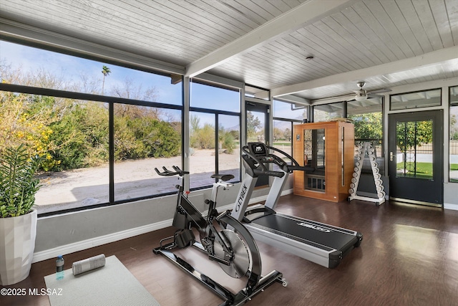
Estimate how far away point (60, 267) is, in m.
2.56
